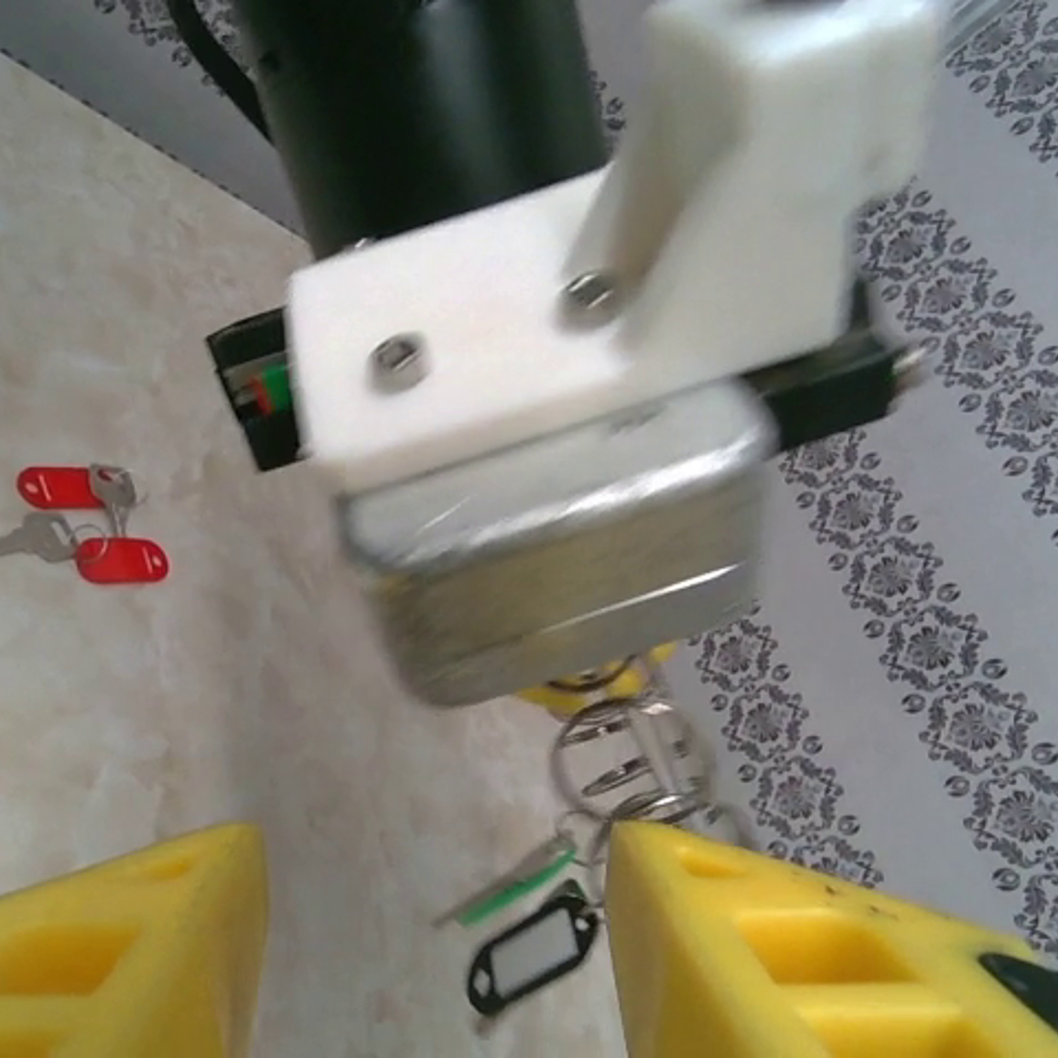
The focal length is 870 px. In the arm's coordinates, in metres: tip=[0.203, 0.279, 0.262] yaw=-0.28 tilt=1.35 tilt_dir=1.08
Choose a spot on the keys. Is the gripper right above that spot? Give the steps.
Keys: at (124, 558)
Where the gripper would land: left of the image
Offset right in the image ≈ 0.028 m
Offset up in the image ≈ 0.246 m
Image right, in the arm's axes = (cos(yaw), sin(yaw)) = (cos(-0.28), sin(-0.28)) = (0.961, -0.276)
Image up, in the arm's axes = (-sin(yaw), cos(yaw)) = (0.276, 0.961)
Move = offset right * image right + offset up * image up = 0.028 * (0.961, -0.276) + 0.246 * (0.276, 0.961) = (0.095, 0.229) m
Target = tip + move = (0.203, 0.279) + (0.095, 0.229) = (0.298, 0.508) m
Distance to move = sqrt(0.095^2 + 0.229^2) = 0.248 m
Lined up (within 0.02 m)? 0.248 >= 0.02, so no
